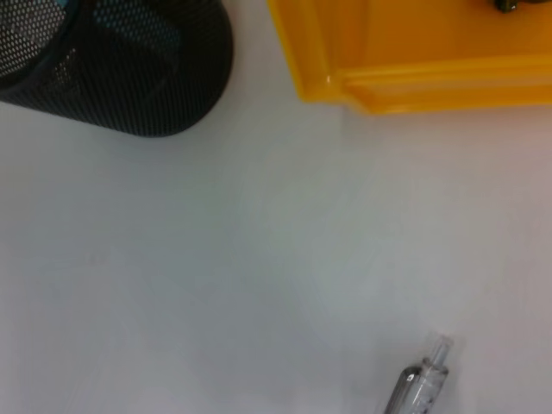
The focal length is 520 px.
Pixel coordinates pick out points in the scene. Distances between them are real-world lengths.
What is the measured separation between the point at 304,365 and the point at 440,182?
0.321 feet

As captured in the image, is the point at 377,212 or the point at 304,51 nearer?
the point at 304,51

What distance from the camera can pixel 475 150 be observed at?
21.2 cm

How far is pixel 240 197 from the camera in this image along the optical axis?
0.784 feet

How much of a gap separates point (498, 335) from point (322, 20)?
0.139 metres

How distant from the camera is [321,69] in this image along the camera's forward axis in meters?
0.162

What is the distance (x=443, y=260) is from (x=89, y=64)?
151 millimetres

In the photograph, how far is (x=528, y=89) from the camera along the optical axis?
169mm

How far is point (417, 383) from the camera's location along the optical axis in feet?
0.688

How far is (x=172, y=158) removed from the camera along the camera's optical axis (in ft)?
0.816

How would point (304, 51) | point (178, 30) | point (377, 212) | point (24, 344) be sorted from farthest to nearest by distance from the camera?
1. point (24, 344)
2. point (377, 212)
3. point (178, 30)
4. point (304, 51)

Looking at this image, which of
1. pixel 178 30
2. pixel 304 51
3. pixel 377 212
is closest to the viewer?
pixel 304 51

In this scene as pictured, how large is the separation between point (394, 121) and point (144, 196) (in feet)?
0.401

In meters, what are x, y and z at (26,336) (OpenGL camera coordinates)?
(-0.131, -0.066, -0.270)

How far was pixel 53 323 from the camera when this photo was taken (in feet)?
0.872

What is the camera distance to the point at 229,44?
0.236 meters

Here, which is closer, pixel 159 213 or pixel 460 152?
pixel 460 152

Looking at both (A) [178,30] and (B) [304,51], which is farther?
(A) [178,30]

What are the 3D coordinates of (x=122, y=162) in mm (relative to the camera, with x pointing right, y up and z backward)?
(-78, 22, -256)

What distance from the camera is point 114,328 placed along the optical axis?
0.256m

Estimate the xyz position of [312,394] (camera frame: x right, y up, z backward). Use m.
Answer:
(0.013, -0.081, -0.228)

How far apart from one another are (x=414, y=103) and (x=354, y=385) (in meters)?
0.119

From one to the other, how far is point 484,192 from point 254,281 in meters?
0.105
